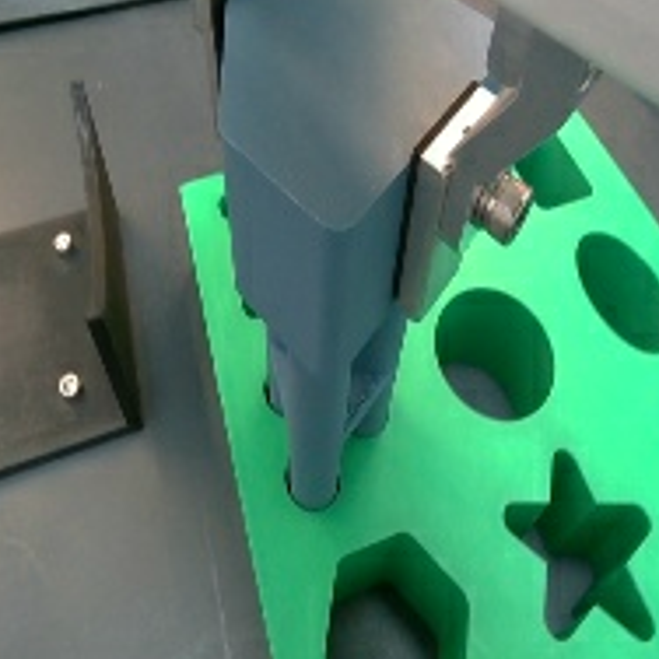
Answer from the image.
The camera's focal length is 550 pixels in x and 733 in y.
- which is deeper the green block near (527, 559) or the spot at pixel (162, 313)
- The spot at pixel (162, 313), it's more distant.
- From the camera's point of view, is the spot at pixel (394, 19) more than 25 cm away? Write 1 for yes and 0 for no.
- 0
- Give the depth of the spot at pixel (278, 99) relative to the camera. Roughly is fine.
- About 12 cm from the camera.
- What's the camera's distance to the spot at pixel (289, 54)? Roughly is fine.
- The depth is 13 cm.
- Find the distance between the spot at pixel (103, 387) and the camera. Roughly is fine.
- Depth: 27 cm.
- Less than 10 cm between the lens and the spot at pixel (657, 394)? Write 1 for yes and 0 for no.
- 0
